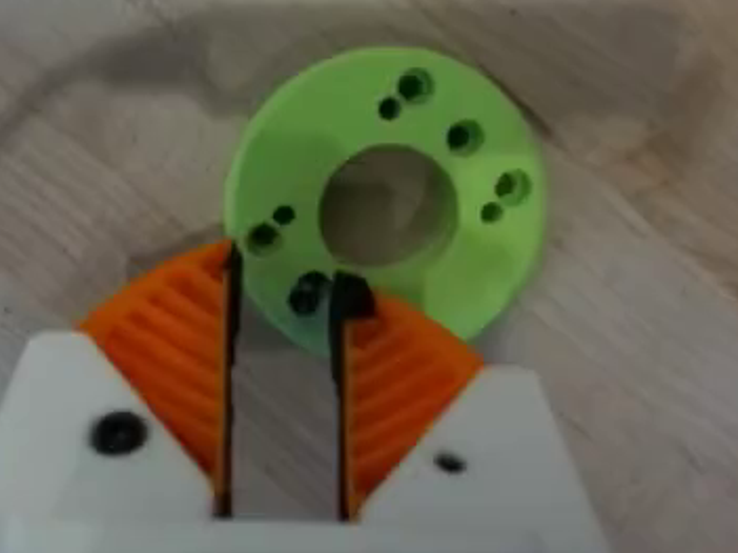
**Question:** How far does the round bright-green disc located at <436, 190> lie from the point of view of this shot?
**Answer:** Roughly 226 mm.

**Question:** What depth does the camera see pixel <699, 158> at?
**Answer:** Roughly 239 mm.

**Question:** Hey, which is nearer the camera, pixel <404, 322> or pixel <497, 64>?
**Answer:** Pixel <404, 322>.

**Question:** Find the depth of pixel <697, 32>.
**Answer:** Roughly 230 mm.

